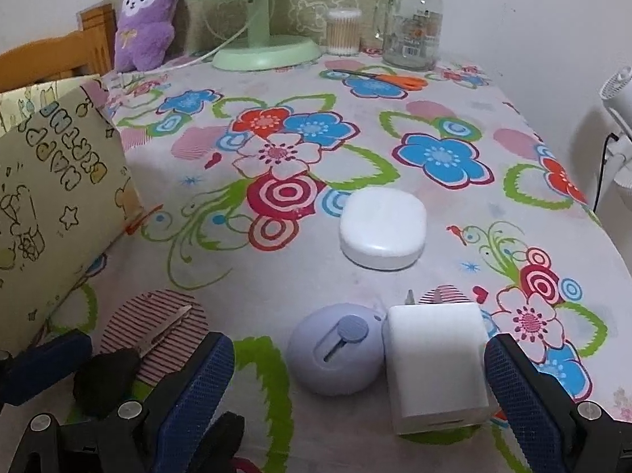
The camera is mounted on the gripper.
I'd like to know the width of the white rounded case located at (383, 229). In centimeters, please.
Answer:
roughly 4.5 cm
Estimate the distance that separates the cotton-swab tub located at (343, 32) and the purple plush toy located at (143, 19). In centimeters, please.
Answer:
roughly 35.1 cm
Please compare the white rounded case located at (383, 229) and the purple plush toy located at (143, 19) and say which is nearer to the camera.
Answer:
the white rounded case
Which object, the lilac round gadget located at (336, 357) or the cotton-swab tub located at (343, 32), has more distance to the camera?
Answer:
the cotton-swab tub
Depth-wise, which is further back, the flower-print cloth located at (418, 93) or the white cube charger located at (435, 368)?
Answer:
the flower-print cloth
